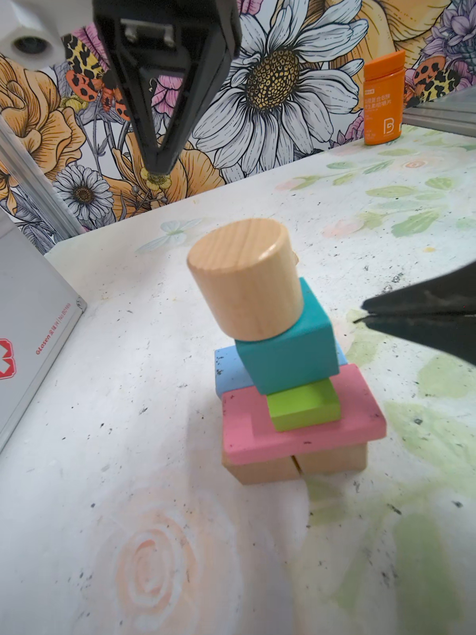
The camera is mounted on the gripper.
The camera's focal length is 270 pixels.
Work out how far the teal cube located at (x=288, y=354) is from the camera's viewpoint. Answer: 3.6 in
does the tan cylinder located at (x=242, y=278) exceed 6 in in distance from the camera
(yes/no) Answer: No
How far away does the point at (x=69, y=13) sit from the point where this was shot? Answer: 6.3 in
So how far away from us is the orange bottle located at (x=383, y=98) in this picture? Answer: 16.1 in
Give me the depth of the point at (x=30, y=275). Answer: 10.2 in
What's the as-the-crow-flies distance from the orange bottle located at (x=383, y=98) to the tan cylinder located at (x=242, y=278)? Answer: 20.1 in
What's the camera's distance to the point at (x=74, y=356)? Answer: 10.3 in
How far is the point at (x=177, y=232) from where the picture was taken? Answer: 16.7 in
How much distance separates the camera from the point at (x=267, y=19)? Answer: 18.1 in
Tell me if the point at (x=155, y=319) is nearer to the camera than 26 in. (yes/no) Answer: Yes
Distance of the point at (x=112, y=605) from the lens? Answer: 4.7 in
